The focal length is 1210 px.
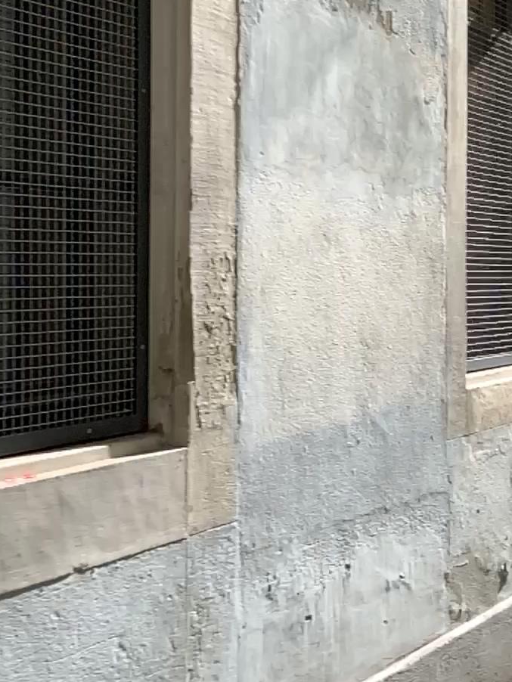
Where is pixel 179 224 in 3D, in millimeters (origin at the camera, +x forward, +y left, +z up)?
(2192, 139, 210)

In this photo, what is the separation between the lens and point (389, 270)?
9.32 feet

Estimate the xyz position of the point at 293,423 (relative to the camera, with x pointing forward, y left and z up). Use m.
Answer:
(2.51, -0.08, -0.17)

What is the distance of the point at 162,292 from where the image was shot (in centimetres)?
220

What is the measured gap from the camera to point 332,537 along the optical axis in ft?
8.73

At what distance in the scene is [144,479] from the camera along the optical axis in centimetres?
213

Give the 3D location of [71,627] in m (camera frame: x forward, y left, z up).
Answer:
(1.99, 0.29, -0.45)

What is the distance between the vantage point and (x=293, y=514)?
2524 mm

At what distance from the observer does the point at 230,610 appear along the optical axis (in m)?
2.36

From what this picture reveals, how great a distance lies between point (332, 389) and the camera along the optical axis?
2634mm

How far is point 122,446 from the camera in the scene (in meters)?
2.13

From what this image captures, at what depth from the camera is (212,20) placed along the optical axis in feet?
7.25
